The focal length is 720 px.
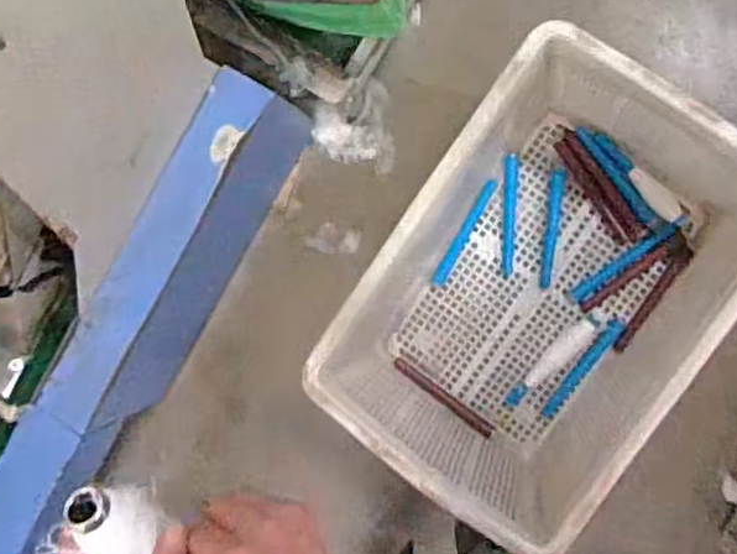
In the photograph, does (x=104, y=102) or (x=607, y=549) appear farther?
(x=607, y=549)

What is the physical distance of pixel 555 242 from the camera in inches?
46.17

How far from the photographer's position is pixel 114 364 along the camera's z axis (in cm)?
104.9

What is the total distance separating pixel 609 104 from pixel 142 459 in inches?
38.31

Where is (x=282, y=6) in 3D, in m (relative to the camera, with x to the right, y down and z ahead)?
(-0.132, -0.416, 1.106)

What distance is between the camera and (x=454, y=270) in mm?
1200

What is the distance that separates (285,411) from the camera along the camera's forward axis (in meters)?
1.300

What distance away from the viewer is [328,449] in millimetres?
1288

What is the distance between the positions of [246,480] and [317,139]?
1.989 ft

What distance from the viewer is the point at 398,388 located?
112.1 centimetres

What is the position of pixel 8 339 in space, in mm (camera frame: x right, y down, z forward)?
(-551, 95, 1152)

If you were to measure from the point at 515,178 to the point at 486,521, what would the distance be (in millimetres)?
559

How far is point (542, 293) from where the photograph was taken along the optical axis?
117.2 cm

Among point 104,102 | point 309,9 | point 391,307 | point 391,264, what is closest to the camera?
point 104,102

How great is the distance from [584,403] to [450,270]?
306 mm

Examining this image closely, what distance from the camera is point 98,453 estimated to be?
109.5cm

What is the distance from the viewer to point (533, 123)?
1.166 m

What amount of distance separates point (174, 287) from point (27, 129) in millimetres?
377

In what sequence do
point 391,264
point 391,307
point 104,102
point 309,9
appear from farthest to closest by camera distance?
point 391,307
point 309,9
point 391,264
point 104,102

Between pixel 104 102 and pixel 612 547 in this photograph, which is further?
pixel 612 547

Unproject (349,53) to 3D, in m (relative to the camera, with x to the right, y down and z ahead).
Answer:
(-0.030, -0.349, 1.120)

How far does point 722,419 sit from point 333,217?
0.736 meters
